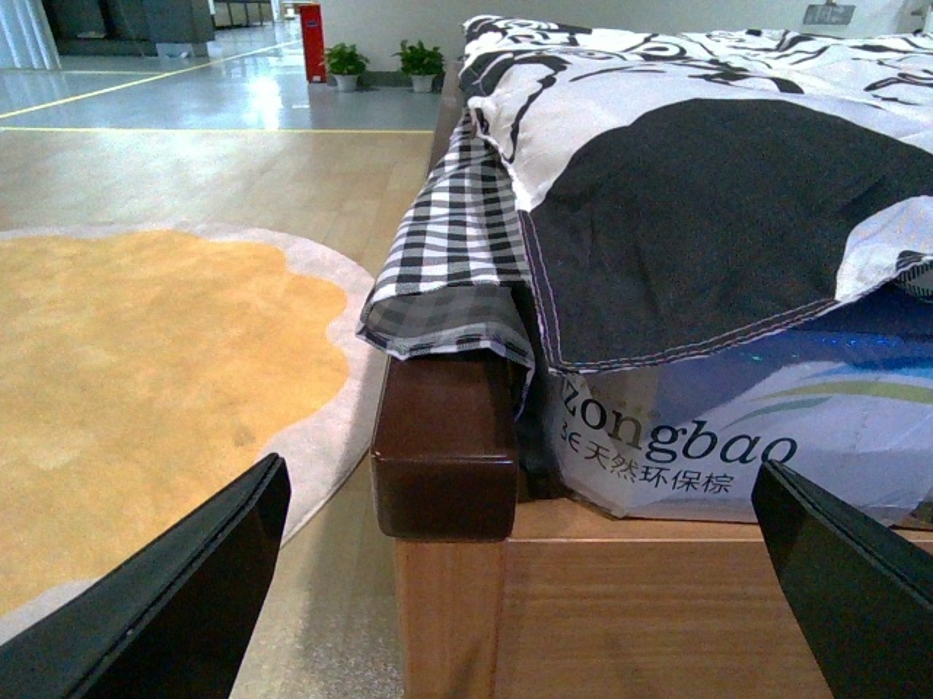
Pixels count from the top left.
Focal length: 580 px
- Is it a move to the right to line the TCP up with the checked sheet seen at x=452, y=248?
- no
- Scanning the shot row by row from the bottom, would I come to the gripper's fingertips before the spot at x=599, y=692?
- no
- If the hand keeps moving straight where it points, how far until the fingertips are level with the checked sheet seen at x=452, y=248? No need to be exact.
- 20 centimeters
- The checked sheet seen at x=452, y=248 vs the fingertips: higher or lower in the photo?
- higher
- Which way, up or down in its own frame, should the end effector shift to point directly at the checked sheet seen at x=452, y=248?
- down
